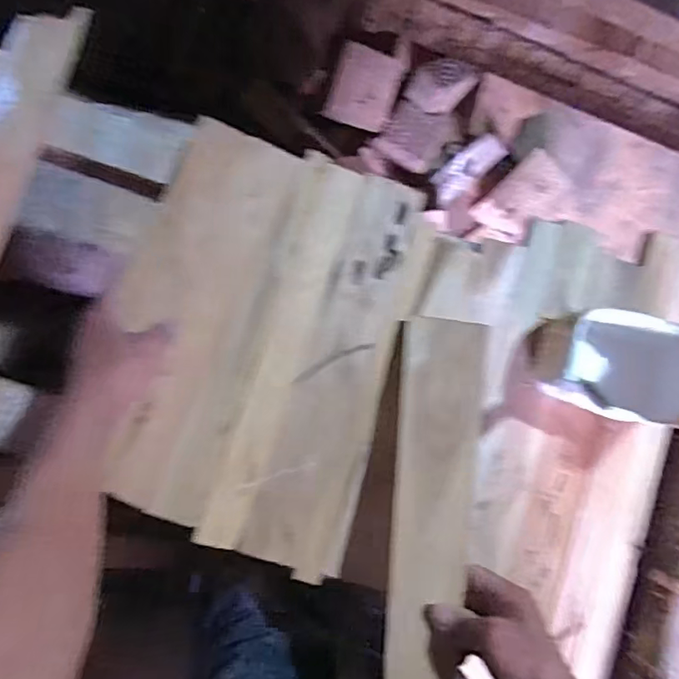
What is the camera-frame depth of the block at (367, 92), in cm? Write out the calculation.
Opposite edges: (376, 50), (350, 126)
Real size parallel to the image plane ≈ 17.7 cm
Size in pixels = √((376 − 350)² + (126 − 50)²) = 80 px
Focal length ≈ 530 px
Depth = focal length × real size / size in pixels = 530 × 17.7 / 80 = 117.3 cm
